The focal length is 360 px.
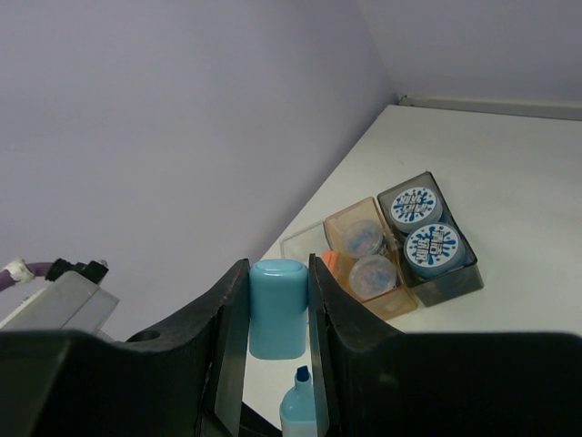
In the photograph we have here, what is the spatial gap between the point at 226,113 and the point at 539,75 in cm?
47.4

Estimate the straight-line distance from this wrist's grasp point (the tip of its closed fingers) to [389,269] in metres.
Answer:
0.322

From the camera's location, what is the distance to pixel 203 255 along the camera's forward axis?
63.4 cm

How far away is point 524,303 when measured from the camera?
388 millimetres

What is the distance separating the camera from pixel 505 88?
0.578 m

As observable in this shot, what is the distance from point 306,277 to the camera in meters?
0.133

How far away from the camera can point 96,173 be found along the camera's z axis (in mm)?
499

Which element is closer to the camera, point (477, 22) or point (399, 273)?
point (399, 273)

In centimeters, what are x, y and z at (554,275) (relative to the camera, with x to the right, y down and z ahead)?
(28.6, 5.9, 38.8)

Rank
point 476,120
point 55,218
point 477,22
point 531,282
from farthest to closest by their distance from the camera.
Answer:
point 476,120 → point 477,22 → point 55,218 → point 531,282

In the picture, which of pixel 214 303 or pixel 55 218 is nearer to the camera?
pixel 214 303

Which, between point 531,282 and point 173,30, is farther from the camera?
point 173,30

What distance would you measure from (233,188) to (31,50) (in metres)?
0.325

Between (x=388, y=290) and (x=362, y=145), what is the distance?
14.47 inches

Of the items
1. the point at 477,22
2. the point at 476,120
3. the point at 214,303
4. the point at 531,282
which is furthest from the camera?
the point at 476,120

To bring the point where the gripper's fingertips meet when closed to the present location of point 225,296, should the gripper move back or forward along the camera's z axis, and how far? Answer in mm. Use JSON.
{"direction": "back", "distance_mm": 48}

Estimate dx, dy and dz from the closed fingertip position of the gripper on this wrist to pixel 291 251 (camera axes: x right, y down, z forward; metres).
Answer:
(0.003, 0.030, 0.426)

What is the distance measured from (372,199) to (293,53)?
298 mm

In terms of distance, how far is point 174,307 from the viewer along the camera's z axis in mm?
632

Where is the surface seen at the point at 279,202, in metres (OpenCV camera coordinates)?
(-0.025, -0.036, 0.693)

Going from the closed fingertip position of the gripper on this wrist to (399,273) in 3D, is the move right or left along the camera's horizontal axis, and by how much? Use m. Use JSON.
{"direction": "right", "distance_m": 0.131}

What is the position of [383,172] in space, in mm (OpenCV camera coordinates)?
(159, -85, 631)

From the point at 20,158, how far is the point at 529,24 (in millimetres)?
683

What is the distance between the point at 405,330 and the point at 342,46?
513 millimetres

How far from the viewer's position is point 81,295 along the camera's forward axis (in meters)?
0.136

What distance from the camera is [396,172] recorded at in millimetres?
616

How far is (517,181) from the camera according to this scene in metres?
0.478
